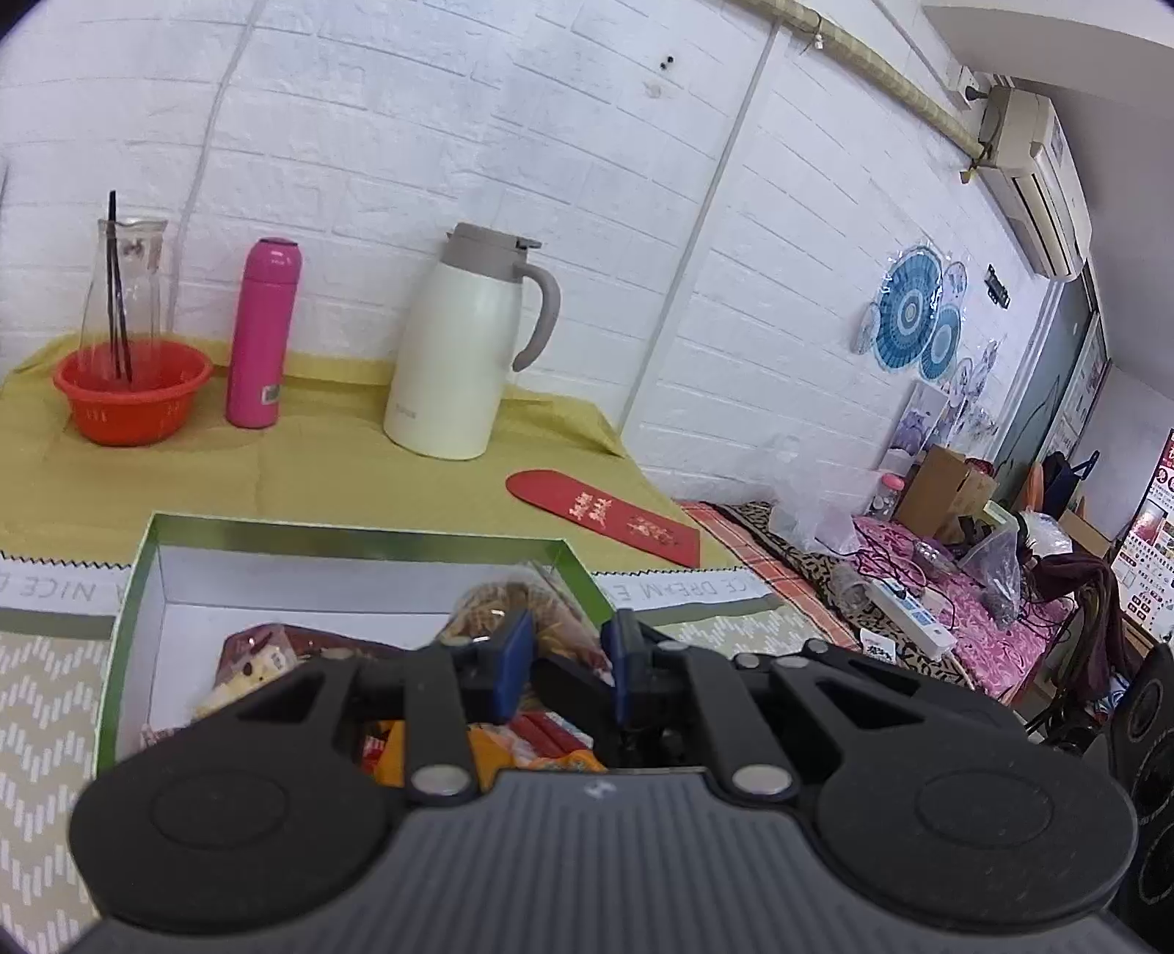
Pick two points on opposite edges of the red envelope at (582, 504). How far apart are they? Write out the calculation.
Actual size ~ 23.2 cm
Edges: (511, 474), (699, 553)
Size in the image = sqrt((699 - 511)**2 + (553 - 474)**2) = 204 px
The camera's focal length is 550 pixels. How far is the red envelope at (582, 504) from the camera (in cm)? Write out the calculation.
Depth = focal length * actual size / size in the image = 550 * 23.2 / 204 = 62.5 cm
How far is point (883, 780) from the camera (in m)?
0.06
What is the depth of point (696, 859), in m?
0.05
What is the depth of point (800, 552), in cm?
91.8
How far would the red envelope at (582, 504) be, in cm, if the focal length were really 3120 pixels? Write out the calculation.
Depth = focal length * actual size / size in the image = 3120 * 23.2 / 204 = 354.8 cm
